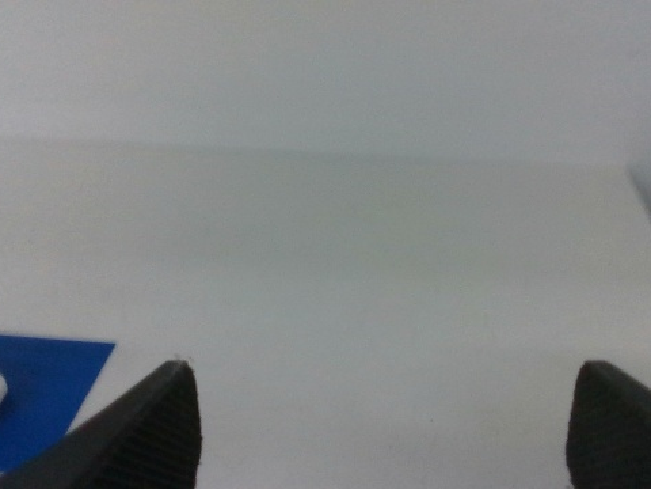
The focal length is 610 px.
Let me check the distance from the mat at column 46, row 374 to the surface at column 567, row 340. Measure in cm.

Approx. 33.1 cm.

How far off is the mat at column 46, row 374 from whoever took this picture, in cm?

Approx. 38.0 cm.

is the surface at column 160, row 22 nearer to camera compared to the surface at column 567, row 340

No.

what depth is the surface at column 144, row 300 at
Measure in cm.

Approx. 43.8 cm.

